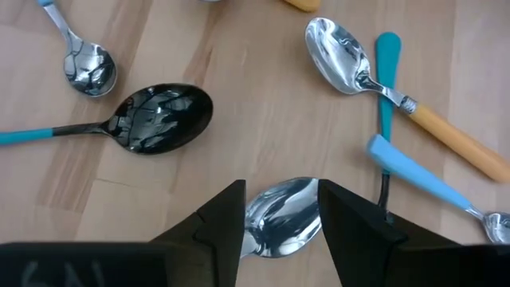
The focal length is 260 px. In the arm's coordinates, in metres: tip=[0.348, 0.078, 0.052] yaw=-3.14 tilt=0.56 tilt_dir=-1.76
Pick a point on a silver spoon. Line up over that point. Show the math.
Silver spoon: at (282, 222)
Where the gripper would land: (264, 190)
Gap right in the picture ≈ 0.010 m
Gap up in the picture ≈ -0.018 m
Picture right, in the arm's axes = (cos(yaw), sin(yaw)) = (cos(-3.14), sin(-3.14)) = (-1.000, -0.002)
Picture up, in the arm's axes = (-sin(yaw), cos(yaw)) = (0.002, -1.000)
Move = gap right * picture right + gap up * picture up = 0.010 * (-1.000, -0.002) + (-0.018) * (0.002, -1.000) = (-0.010, 0.018) m
Goal = tip + move = (0.348, 0.078) + (-0.010, 0.018) = (0.338, 0.096) m
Length of the move = sqrt((-0.010)^2 + 0.018^2) = 0.021 m
Lined up before the move (within 0.02 m)? 0.021 >= 0.02, so no
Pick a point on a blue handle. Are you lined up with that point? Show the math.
Blue handle: at (390, 159)
Where the gripper would land: (264, 190)
Gap right in the picture ≈ 0.081 m
Gap up in the picture ≈ 0.021 m
Picture right, in the arm's axes = (cos(yaw), sin(yaw)) = (cos(-3.14), sin(-3.14)) = (-1.000, -0.002)
Picture up, in the arm's axes = (-sin(yaw), cos(yaw)) = (0.002, -1.000)
Move = gap right * picture right + gap up * picture up = 0.081 * (-1.000, -0.002) + 0.021 * (0.002, -1.000) = (-0.081, -0.021) m
Goal = tip + move = (0.348, 0.078) + (-0.081, -0.021) = (0.267, 0.057) m
Length of the move = sqrt((-0.081)^2 + (-0.021)^2) = 0.084 m
Lined up (within 0.02 m)? 0.084 >= 0.02, so no
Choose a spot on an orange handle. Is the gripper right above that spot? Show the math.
Orange handle: at (484, 159)
Where the gripper would land: (264, 190)
Gap right in the picture ≈ 0.166 m
Gap up in the picture ≈ 0.024 m
Picture right, in the arm's axes = (cos(yaw), sin(yaw)) = (cos(-3.14), sin(-3.14)) = (-1.000, -0.002)
Picture up, in the arm's axes = (-sin(yaw), cos(yaw)) = (0.002, -1.000)
Move = gap right * picture right + gap up * picture up = 0.166 * (-1.000, -0.002) + 0.024 * (0.002, -1.000) = (-0.166, -0.024) m
Goal = tip + move = (0.348, 0.078) + (-0.166, -0.024) = (0.182, 0.054) m
Length of the move = sqrt((-0.166)^2 + (-0.024)^2) = 0.168 m
Lined up (within 0.02 m)? 0.168 >= 0.02, so no
